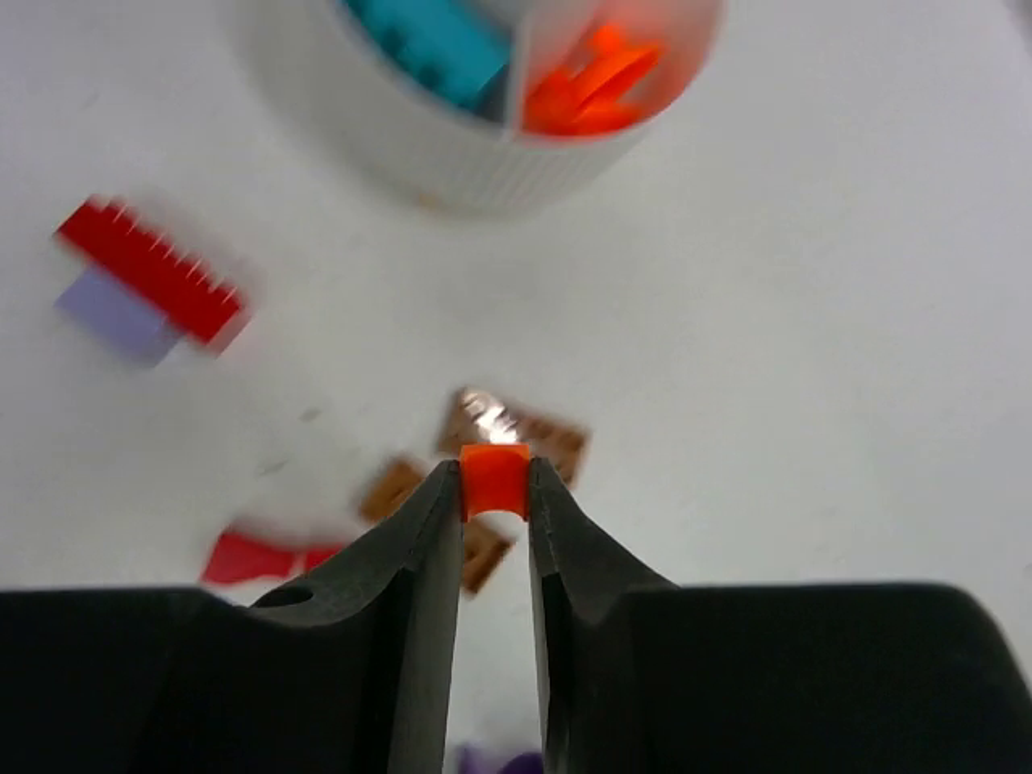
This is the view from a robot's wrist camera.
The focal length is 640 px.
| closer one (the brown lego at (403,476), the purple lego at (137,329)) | The purple lego |
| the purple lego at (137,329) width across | 19mm |
